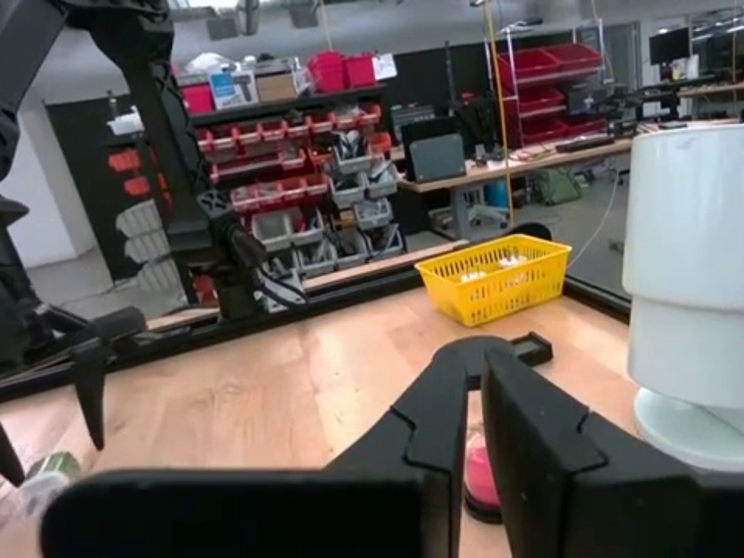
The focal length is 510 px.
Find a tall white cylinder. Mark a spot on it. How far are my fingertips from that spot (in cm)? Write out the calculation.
Where the fingertips would meet: at (470, 368), depth ≈ 10.9 cm
Tall white cylinder: at (735, 185), depth ≈ 25.0 cm
Ahead = object depth - fingertip depth = 25.0 - 10.9 = 14.1 cm
Right of the fingertips ≈ 14.7 cm
Down from the fingertips ≈ -6.7 cm
Straight-line distance = √(ahead² + right² + down²) = √(14.1² + 14.7² + (-6.7)²) = 21.4 cm
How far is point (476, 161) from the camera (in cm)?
256.0
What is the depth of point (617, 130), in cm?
267.2
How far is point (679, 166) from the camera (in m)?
0.265
